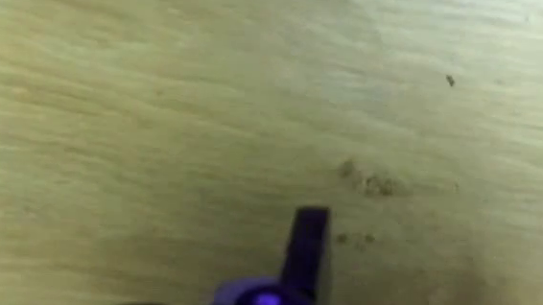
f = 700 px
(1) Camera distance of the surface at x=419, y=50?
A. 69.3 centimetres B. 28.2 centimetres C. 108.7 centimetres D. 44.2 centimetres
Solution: B
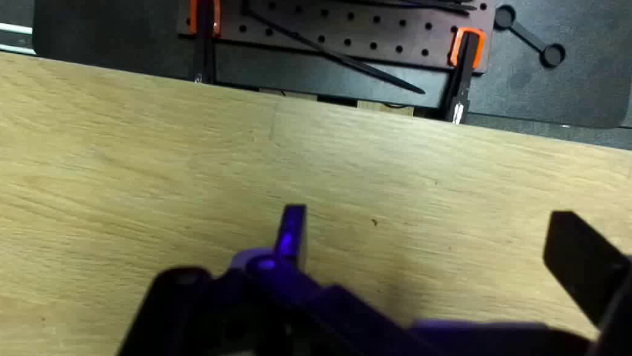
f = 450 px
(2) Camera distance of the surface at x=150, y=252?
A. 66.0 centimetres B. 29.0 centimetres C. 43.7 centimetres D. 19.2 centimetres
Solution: B
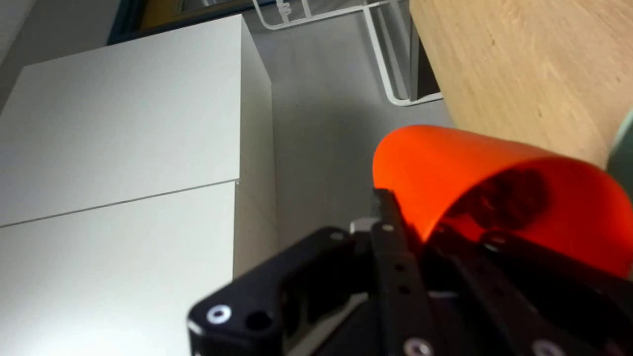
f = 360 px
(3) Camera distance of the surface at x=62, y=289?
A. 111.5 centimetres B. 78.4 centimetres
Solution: B
